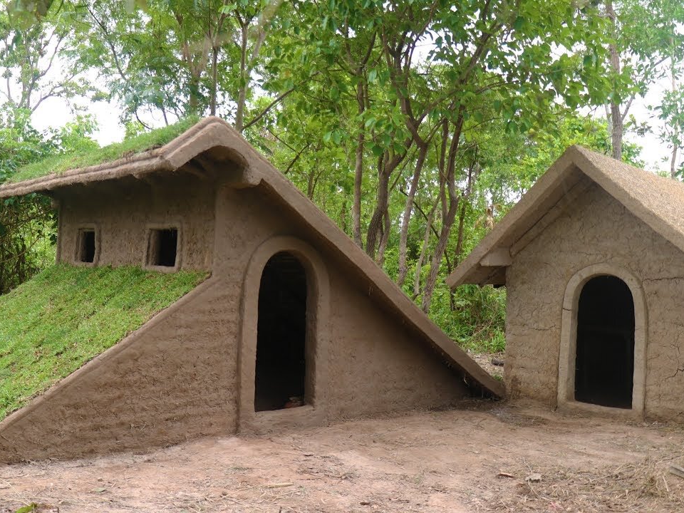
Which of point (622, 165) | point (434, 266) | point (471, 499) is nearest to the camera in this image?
point (471, 499)

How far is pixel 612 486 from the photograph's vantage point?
5.81 meters

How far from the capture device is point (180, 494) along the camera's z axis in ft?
17.9

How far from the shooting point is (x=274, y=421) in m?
7.65

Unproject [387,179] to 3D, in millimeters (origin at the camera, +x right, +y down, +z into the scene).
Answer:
(749, -1265, 11629)

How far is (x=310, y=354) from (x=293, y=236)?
1.36 m

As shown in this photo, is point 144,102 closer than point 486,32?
No

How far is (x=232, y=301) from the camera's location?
290 inches

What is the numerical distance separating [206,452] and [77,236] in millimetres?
4393

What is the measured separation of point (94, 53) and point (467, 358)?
1010cm

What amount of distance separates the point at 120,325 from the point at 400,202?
11.8m

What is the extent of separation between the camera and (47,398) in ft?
19.9

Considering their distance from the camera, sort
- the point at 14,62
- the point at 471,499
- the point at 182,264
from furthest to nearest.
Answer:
1. the point at 14,62
2. the point at 182,264
3. the point at 471,499

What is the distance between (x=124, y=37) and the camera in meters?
13.3

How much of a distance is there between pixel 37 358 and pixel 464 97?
20.9 feet

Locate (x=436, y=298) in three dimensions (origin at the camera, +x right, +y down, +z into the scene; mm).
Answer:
(2252, 1014, 17031)

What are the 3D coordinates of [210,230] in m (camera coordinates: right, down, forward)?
(-1.36, -0.27, 7.31)

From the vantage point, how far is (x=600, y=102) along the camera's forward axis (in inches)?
380

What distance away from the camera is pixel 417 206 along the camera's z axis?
1701cm

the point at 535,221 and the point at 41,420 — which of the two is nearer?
the point at 41,420

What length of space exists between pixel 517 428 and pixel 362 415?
179 cm

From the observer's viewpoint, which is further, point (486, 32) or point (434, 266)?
point (434, 266)

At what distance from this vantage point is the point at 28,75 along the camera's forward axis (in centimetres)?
2304
